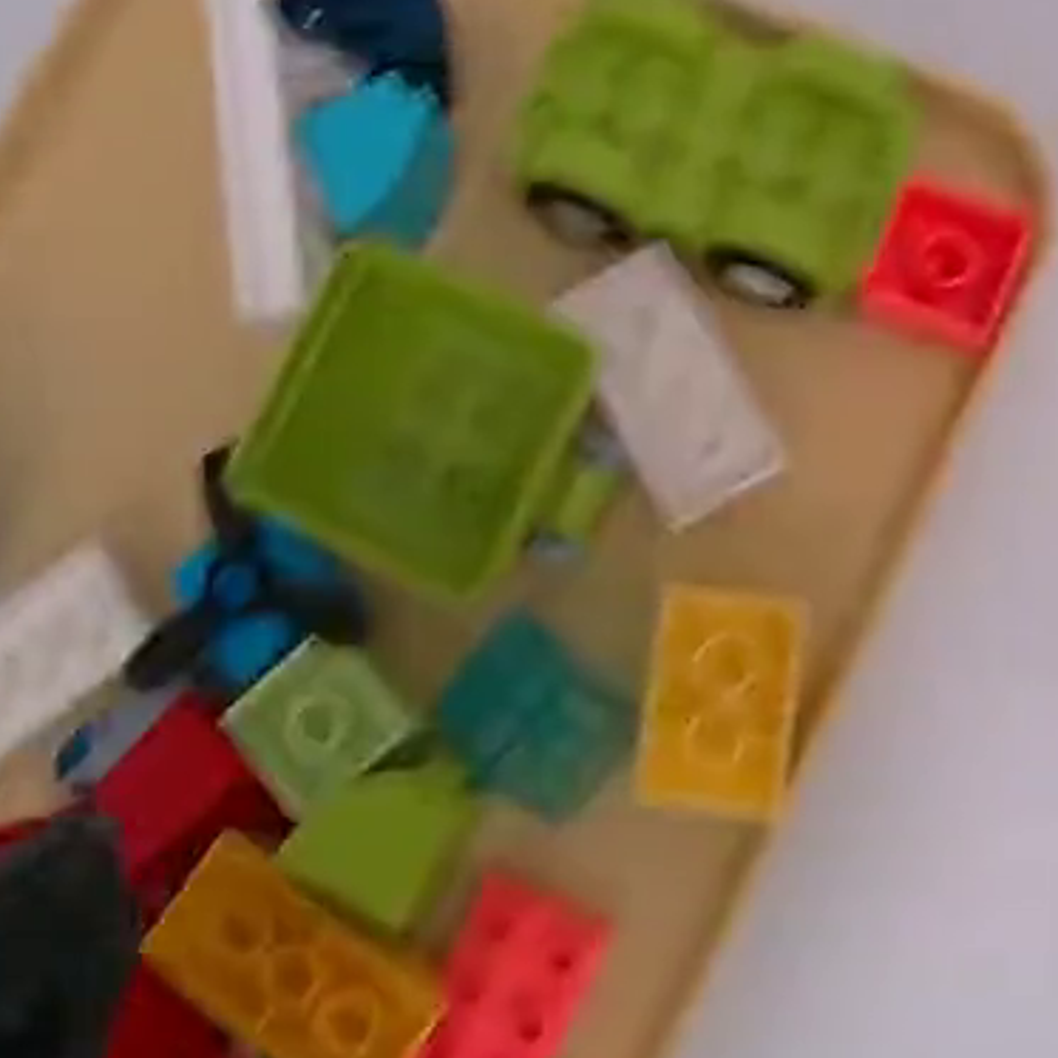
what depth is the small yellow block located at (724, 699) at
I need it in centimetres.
24.5 centimetres

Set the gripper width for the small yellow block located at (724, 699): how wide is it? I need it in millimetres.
34 millimetres

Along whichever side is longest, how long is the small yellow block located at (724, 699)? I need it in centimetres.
4.9 centimetres

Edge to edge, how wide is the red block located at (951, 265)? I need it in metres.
0.033 metres

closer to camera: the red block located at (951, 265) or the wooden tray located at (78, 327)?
The red block

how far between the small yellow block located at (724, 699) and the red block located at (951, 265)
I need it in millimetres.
114 millimetres

